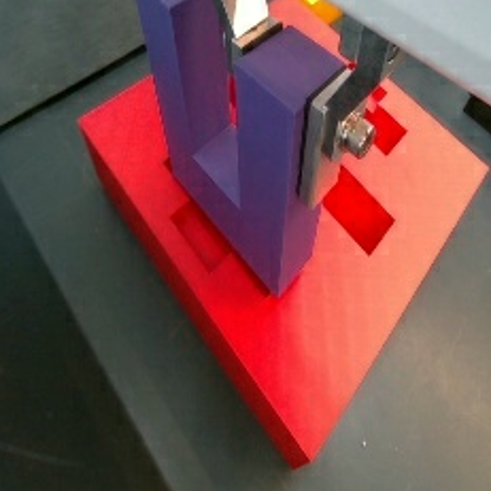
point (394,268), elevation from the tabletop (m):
0.05
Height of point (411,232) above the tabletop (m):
0.05
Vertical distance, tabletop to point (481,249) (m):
0.00
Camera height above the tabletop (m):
0.24
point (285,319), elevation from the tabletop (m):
0.05
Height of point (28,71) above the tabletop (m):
0.02
